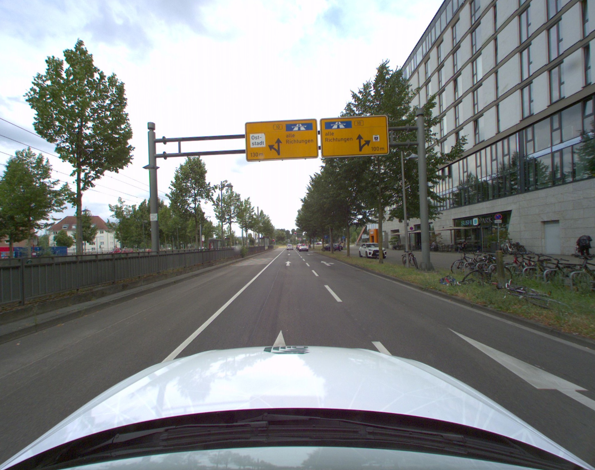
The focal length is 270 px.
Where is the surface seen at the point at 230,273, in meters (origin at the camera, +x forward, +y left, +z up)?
(14.79, 3.76, -2.11)

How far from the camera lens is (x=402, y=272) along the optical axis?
1261cm

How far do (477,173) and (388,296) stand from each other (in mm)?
26678

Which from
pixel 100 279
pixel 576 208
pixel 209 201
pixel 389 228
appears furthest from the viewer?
pixel 389 228

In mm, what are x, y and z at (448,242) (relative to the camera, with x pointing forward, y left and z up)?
(33412, -17808, -885)

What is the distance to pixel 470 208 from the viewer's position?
29.3 meters

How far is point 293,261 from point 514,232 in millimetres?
18656

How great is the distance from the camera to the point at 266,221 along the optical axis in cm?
5756

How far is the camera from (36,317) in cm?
504

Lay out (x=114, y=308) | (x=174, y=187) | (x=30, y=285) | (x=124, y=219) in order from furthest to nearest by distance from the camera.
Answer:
(x=124, y=219), (x=174, y=187), (x=114, y=308), (x=30, y=285)

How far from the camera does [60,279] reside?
6075 millimetres

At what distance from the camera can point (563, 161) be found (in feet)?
65.8

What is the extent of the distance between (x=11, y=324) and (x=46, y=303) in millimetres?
849

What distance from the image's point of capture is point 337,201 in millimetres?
24995

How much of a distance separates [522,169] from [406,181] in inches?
477

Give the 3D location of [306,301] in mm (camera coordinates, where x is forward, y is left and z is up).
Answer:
(7078, -196, -1725)

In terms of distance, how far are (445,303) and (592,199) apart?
18586mm

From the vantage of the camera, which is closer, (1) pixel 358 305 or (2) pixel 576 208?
(1) pixel 358 305

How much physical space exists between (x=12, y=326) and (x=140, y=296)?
3646 millimetres

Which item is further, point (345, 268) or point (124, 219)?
point (124, 219)

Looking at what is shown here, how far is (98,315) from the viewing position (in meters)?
5.81

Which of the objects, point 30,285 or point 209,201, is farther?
point 209,201

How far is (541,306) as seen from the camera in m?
5.69
